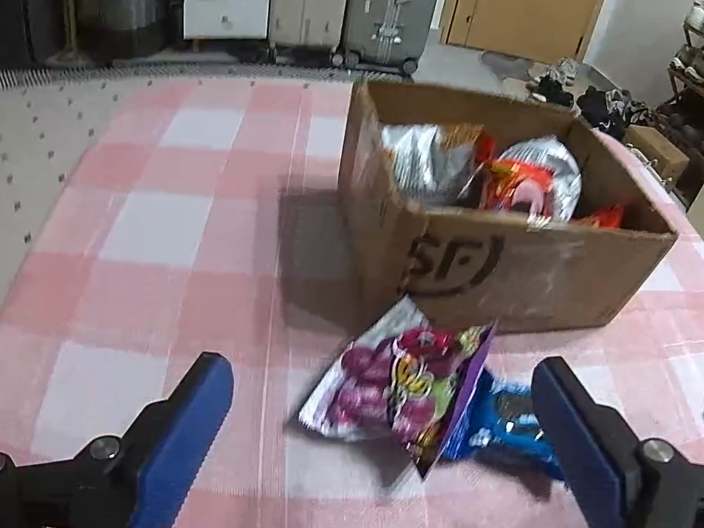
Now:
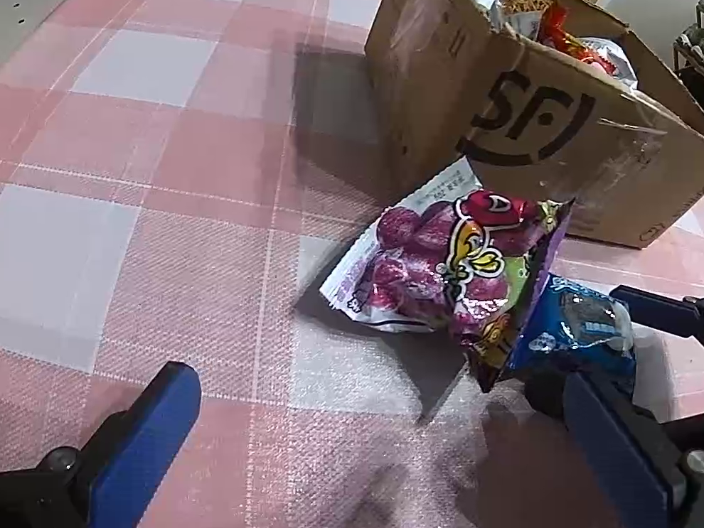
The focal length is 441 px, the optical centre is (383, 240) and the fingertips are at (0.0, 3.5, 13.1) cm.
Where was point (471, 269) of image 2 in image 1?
[405, 394]
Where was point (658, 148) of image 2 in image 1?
[581, 254]
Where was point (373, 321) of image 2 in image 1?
[340, 434]
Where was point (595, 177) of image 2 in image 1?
[530, 288]
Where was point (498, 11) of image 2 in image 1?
[426, 158]
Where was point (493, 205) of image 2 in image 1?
[421, 343]
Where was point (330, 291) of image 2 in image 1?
[308, 414]
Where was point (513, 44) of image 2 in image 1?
[417, 218]
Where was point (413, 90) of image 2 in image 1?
[365, 240]
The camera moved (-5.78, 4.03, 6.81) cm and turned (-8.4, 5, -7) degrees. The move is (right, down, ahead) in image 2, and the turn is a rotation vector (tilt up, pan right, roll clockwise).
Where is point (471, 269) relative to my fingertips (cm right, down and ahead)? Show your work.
Same point in image 1: (405, 394)
Lens distortion: small
Without the rotation = (405, 394) rotated by (8.4, -5, 7) degrees = (352, 324)
Disparity in x = 352 - 471 = -119 px
Pixels from centre = 352 - 383 = -31 px
Depth = (focal length · move right - pixels from centre · move ahead) / disparity = (441 · (-5.78) - (-31) · 6.81) / (-119) = (-2548.98 - (-211.11)) / (-119) = -2337.87 / (-119) = 19.6 cm
Right of the camera = (x - centre x) · depth / focal length = (471 - 383) · 19.6 / 441 = 3.9 cm
Down from the camera = (y - centre y) · depth / focal length = (269 - 240) · 19.6 / 441 = 1.3 cm
From the fingertips = (right, down, depth) - fingertips = (3.9, 1.3, 19.6) - (0.0, 3.5, 13.1) = (3.9, -2.2, 6.5) cm
Between the fingers? no
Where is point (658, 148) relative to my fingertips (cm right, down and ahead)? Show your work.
Same point in image 1: (581, 254)
Lens distortion: too large to triangulate
Estimated depth ≈ 23.5 cm
Right of the camera ≈ 17.5 cm
Down from the camera ≈ -5.9 cm
From the fingertips = (right, down, depth) - fingertips = (17.5, -5.9, 23.5) - (0.0, 3.5, 13.1) = (17.5, -9.4, 10.4) cm
Between the fingers? no
